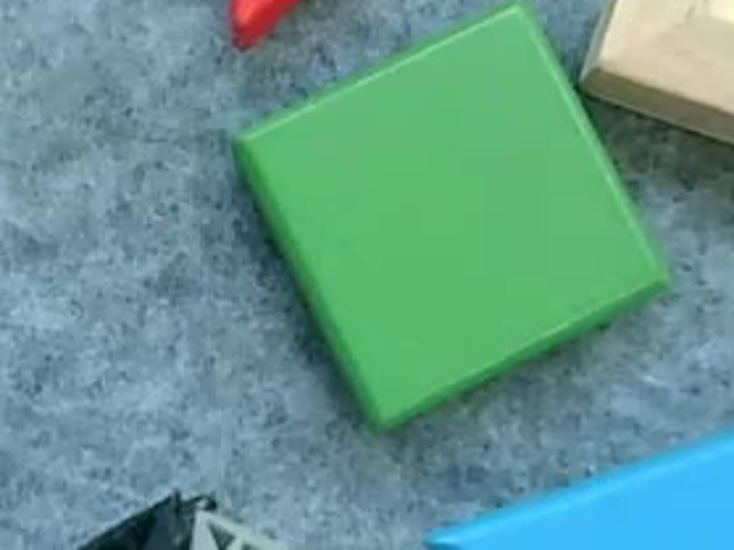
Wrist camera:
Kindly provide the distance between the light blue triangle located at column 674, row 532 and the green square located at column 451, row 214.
4.0 cm
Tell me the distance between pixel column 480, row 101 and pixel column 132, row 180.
4.0 cm
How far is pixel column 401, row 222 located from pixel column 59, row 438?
4.6 cm
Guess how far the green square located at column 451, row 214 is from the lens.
12.8 cm
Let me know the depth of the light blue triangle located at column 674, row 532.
12.5 cm
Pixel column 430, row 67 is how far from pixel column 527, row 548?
5.2 cm
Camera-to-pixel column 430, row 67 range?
13.0 cm
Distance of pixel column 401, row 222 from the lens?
12.7 cm
